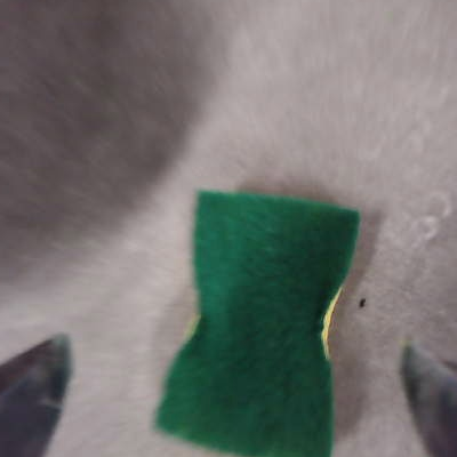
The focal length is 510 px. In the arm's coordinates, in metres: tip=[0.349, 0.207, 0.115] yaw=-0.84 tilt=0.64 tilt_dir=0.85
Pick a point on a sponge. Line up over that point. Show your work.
Sponge: at (263, 330)
Going straight down, the gripper lands at: (249, 360)
Error right in the image ≈ 0.006 m
Error up in the image ≈ 0.011 m
Image right, in the arm's axes = (cos(yaw), sin(yaw)) = (cos(-0.84), sin(-0.84)) = (0.667, -0.745)
Image up, in the arm's axes = (-sin(yaw), cos(yaw)) = (0.745, 0.667)
Move = error right · image right + error up · image up = 0.006 · (0.667, -0.745) + 0.011 · (0.745, 0.667) = (0.012, 0.003) m
Target = tip + move = (0.349, 0.207) + (0.012, 0.003) = (0.361, 0.210) m
Length of the move = √(0.012² + 0.003²) = 0.012 m
Lined up already (within 0.02 m)? 0.012 < 0.02, so yes
